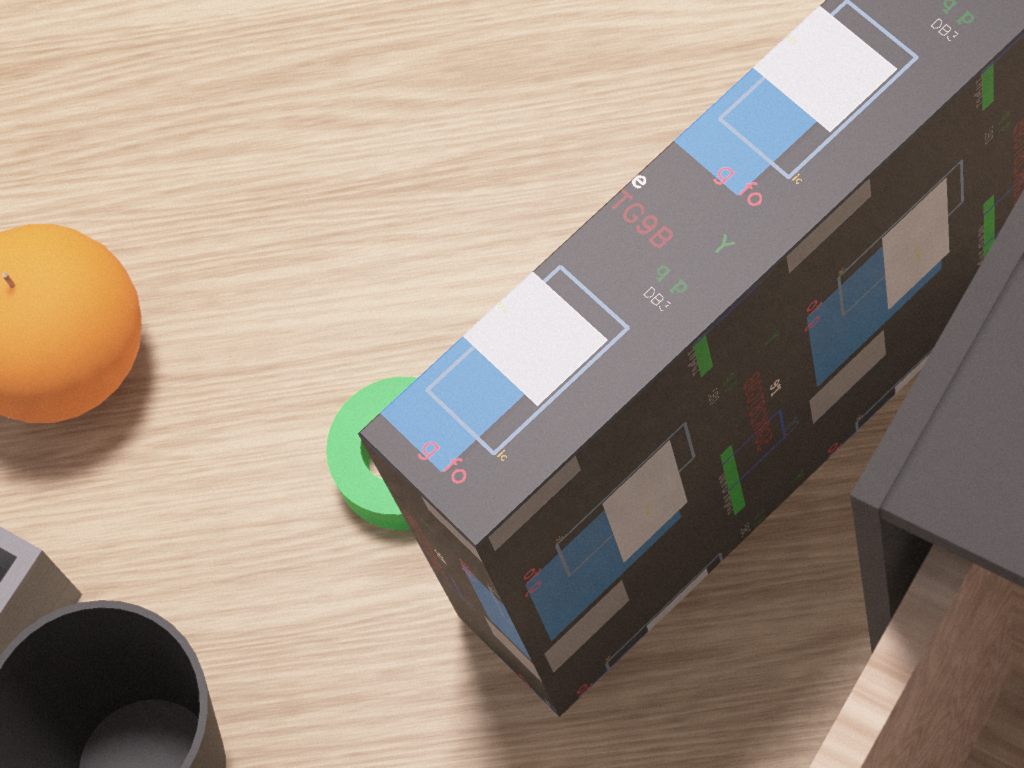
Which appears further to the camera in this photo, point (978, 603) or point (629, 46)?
point (629, 46)

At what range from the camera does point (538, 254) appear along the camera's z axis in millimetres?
1230

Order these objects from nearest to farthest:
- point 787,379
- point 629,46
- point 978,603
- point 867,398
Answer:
point 978,603 → point 787,379 → point 867,398 → point 629,46

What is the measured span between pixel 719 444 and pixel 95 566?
0.950 feet

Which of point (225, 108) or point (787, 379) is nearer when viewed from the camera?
point (787, 379)

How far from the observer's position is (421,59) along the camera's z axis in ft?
4.185

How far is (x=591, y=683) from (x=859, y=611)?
0.110 metres

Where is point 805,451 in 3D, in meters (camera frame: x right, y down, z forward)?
(0.116, 0.027, 1.147)

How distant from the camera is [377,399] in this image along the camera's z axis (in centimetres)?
119.5

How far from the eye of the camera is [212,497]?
47.65 inches

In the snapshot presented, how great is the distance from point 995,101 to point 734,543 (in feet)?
0.732

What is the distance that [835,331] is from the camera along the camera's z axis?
1.077m

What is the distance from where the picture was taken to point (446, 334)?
1.222 m

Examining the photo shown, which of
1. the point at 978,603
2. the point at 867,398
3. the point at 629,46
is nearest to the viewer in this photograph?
the point at 978,603

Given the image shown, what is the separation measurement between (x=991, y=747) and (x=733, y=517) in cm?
50.3

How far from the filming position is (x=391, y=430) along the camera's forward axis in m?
0.987

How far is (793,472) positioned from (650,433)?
158 mm

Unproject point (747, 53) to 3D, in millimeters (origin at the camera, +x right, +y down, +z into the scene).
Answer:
(102, -142, 1252)

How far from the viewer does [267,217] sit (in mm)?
1257

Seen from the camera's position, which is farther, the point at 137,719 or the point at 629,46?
the point at 629,46

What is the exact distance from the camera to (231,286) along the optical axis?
1.247 m

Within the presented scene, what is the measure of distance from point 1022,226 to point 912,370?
0.665 meters

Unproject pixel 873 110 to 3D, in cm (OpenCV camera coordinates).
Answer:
(12.5, -9.5, 100.5)
